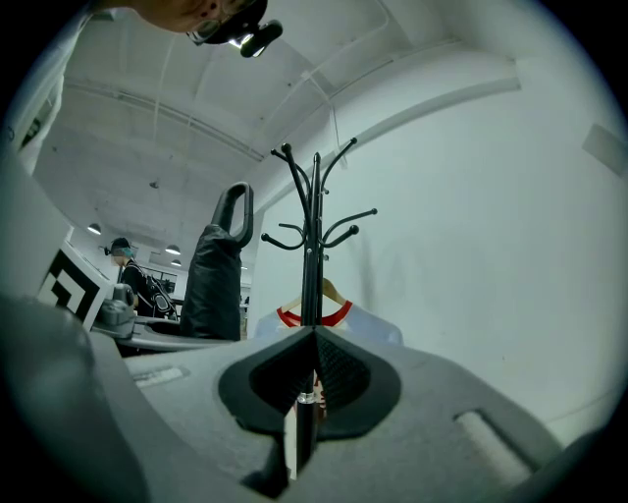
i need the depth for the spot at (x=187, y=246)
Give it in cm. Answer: 502.6
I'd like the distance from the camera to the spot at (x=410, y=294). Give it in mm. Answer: 466
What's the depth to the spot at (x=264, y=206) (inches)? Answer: 65.8
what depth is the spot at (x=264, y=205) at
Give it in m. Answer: 1.651
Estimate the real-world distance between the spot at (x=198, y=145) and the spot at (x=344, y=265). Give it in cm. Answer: 344.1
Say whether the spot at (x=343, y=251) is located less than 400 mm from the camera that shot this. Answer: no
